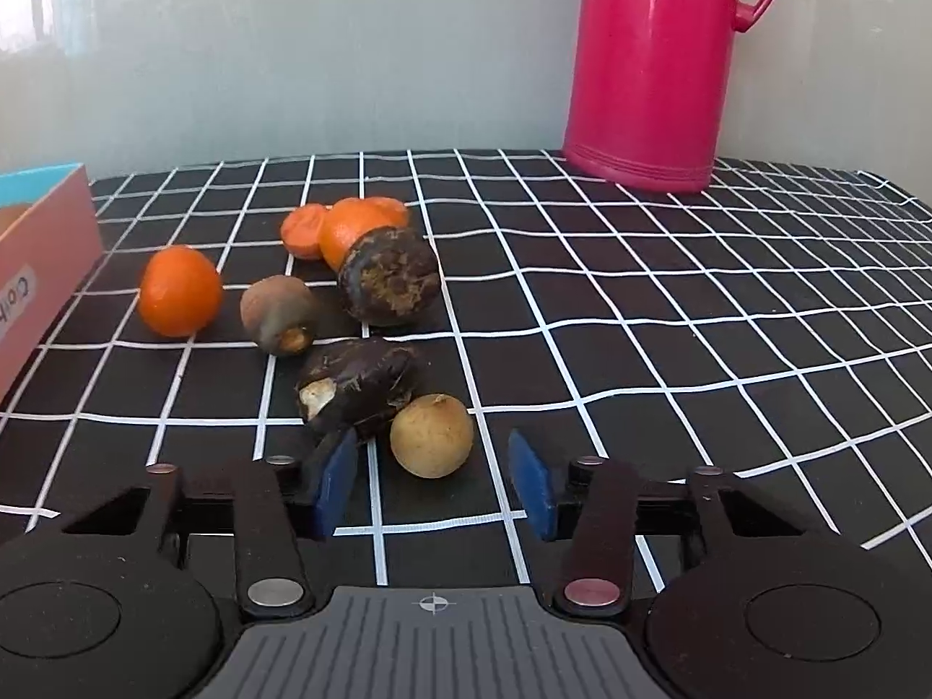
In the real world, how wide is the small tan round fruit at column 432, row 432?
about 26 millimetres
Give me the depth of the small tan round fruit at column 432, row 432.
about 158 millimetres
